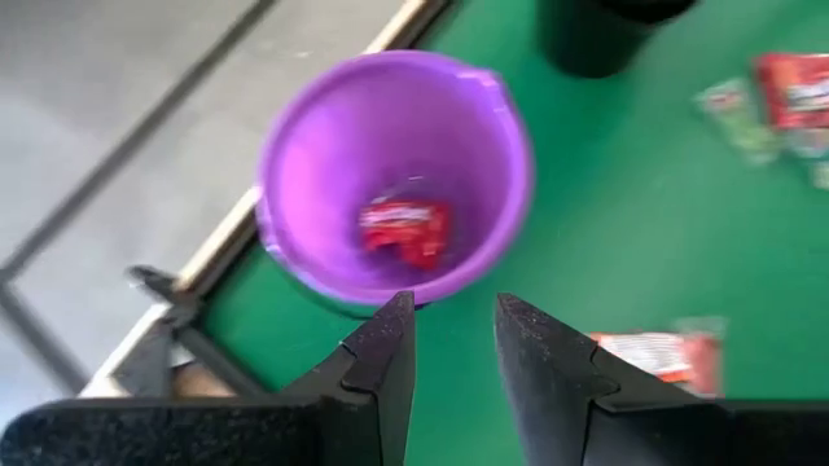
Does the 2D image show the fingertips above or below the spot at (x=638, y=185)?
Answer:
below
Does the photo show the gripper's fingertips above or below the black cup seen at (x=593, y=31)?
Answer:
below
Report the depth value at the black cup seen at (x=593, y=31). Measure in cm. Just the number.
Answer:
33.4
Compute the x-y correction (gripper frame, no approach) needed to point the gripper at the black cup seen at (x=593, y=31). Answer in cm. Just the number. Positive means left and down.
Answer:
-13.0, -9.7
